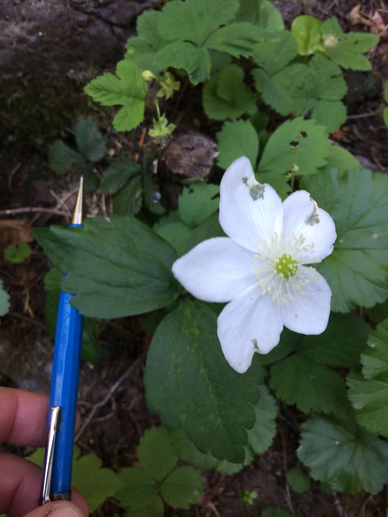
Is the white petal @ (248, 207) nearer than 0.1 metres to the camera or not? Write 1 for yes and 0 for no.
0

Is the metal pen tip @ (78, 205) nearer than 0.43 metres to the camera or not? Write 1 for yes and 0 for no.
1

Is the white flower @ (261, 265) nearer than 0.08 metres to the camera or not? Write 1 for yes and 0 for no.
0

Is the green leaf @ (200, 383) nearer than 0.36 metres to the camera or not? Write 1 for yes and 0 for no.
1

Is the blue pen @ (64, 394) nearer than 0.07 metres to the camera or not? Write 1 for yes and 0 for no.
0

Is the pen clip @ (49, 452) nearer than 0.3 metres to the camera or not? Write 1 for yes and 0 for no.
1

